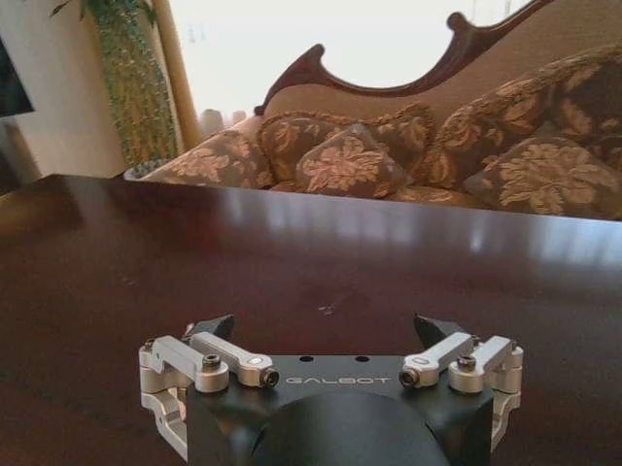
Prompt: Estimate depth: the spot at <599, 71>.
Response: 1.123 meters.

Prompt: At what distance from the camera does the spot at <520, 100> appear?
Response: 1.242 meters.

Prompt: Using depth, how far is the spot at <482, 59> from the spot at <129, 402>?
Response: 1.603 meters.

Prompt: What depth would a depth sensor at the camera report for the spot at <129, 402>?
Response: 0.282 meters.

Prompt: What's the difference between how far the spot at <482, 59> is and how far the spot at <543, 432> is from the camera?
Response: 1.185 meters.

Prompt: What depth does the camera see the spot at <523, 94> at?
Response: 1.237 meters.

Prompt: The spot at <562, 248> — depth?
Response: 0.400 meters.

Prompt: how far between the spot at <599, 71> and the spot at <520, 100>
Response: 0.209 meters.

